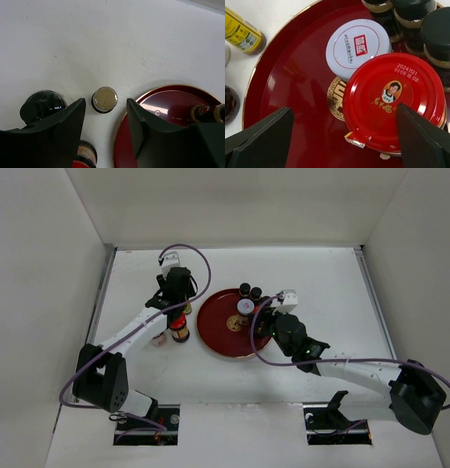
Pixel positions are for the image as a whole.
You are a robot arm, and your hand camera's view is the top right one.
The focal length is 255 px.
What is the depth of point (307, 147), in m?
0.32
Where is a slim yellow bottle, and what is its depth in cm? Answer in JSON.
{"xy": [226, 22], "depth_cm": 34.6}
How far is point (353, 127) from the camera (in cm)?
15.9
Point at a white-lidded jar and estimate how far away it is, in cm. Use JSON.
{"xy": [358, 44], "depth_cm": 23.1}
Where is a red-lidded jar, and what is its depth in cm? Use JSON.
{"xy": [393, 101], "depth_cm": 15.8}
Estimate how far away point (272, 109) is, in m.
0.36
